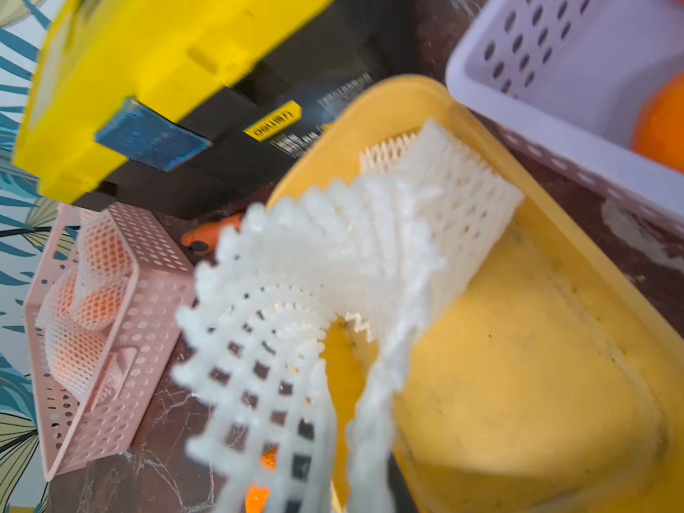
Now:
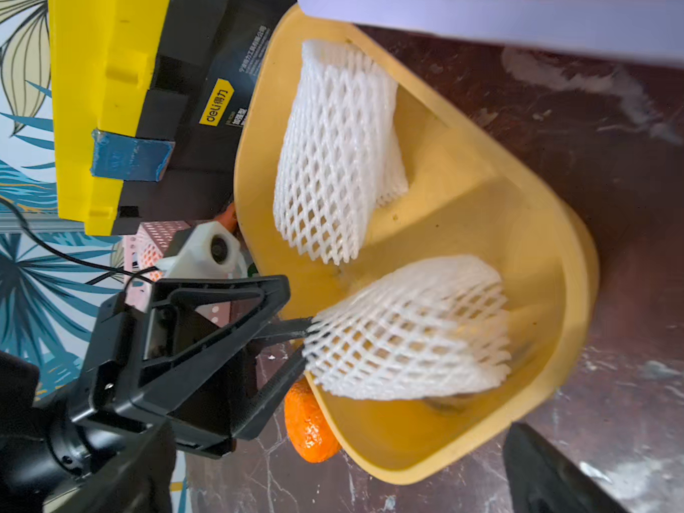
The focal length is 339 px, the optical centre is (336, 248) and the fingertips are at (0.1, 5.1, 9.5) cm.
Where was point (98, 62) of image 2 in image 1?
[183, 36]
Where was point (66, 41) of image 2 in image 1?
[159, 0]
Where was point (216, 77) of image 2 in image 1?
[290, 98]
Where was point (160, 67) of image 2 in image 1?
[253, 70]
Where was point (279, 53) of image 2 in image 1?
[370, 106]
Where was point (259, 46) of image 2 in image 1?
[352, 89]
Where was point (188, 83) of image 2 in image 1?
[261, 93]
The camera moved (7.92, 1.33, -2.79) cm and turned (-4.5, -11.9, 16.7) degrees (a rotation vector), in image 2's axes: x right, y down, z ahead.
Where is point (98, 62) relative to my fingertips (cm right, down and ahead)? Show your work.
In image 1: (183, 36)
Lens distortion: small
Corrected for the turn = (183, 36) rotated by (4.5, 11.9, -16.7) degrees = (201, 60)
Shift in x = 201 − 98 = 103 px
Pixels from centre = 201 − 336 = -135 px
Depth = (focal length × move right − pixels from centre × move ahead) ÷ shift = (339 × 7.92 − (-135) × (-2.79)) ÷ 103 = (2684.88 − 376.65) ÷ 103 = 2308.23 ÷ 103 = 22.4 cm
Right of the camera ≈ -15.8 cm
Down from the camera ≈ -11.5 cm
From the fingertips = (right, down, depth) − fingertips = (-15.8, -11.5, 22.4) − (0.1, 5.1, 9.5) = (-15.9, -16.6, 12.9) cm
Between the fingers? no
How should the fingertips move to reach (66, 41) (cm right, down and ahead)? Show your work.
In image 1: (159, 0)
Lens distortion: small
Corrected for the turn = (159, 0) rotated by (4.5, 11.9, -16.7) degrees = (171, 35)
Shift in x = 171 − 66 = 105 px
Pixels from centre = 171 − 336 = -165 px
Depth = (focal length × move right − pixels from centre × move ahead) ÷ shift = (339 × 7.92 − (-165) × (-2.79)) ÷ 105 = (2684.88 − 460.35) ÷ 105 = 2224.53 ÷ 105 = 21.2 cm
Right of the camera ≈ -16.9 cm
Down from the camera ≈ -12.1 cm
From the fingertips = (right, down, depth) − fingertips = (-16.9, -12.1, 21.2) − (0.1, 5.1, 9.5) = (-17.0, -17.2, 11.7) cm
Between the fingers? no
